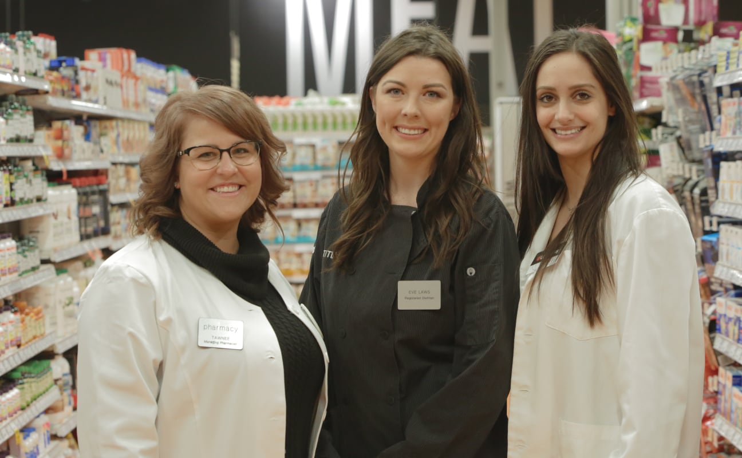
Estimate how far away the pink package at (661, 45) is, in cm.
457.0
